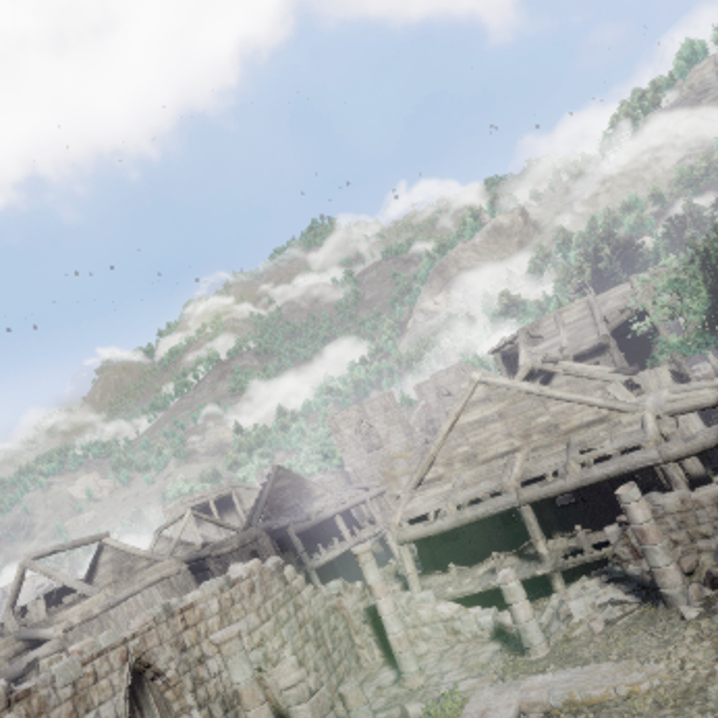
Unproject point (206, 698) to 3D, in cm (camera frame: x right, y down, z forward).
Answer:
(-350, 776, 1430)

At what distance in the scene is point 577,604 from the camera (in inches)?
706

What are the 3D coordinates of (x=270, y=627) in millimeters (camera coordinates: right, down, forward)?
(-2463, 7344, 17424)

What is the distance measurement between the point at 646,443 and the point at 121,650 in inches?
618

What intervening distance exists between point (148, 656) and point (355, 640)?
365 inches

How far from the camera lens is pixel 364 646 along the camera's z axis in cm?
2105

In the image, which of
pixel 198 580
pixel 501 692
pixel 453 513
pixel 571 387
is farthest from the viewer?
pixel 198 580

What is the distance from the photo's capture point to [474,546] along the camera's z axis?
81.2ft

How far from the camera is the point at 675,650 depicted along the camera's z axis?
1404 cm

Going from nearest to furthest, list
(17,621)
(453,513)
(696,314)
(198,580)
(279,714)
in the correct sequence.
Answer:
(279,714) → (453,513) → (17,621) → (696,314) → (198,580)

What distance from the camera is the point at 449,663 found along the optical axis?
19160mm

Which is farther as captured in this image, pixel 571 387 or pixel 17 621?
pixel 571 387

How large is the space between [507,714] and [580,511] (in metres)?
10.8

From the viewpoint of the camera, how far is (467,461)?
992 inches

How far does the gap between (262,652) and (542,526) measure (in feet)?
37.8

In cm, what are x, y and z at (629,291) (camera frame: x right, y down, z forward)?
(1552, -372, 4273)

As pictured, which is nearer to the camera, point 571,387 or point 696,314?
point 696,314

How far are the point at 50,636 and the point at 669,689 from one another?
19.5 metres

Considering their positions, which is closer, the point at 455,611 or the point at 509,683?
the point at 509,683

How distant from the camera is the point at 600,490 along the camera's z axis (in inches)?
916

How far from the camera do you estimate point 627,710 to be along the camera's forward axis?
1279cm

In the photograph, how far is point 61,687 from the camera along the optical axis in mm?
11244

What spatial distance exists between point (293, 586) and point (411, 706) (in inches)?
192
